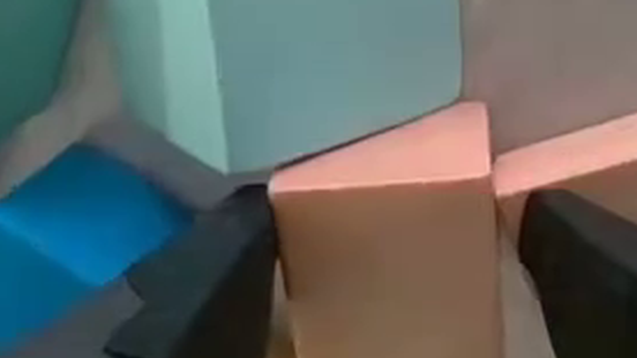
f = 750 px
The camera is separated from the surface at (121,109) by 4.9 in.
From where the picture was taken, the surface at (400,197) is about 3.8 in away.
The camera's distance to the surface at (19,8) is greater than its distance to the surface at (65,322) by 1.5 in.
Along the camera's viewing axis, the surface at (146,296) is 2.9 in out.
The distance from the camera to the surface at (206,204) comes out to 5.1 in.
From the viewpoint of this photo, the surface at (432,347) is 4.1 in away.
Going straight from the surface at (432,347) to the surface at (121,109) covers 2.5 in.
